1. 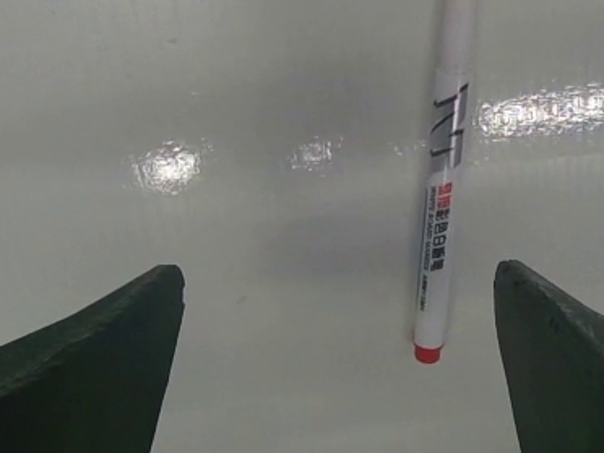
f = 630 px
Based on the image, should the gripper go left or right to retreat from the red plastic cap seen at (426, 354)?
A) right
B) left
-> B
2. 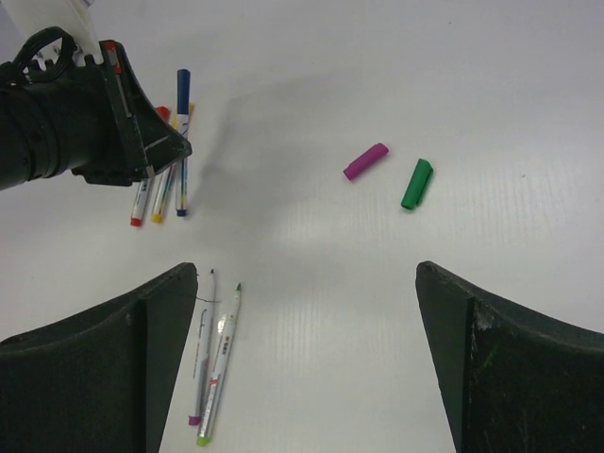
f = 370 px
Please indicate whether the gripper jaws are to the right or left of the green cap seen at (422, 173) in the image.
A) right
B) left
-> B
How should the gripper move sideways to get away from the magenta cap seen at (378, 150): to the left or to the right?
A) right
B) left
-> B
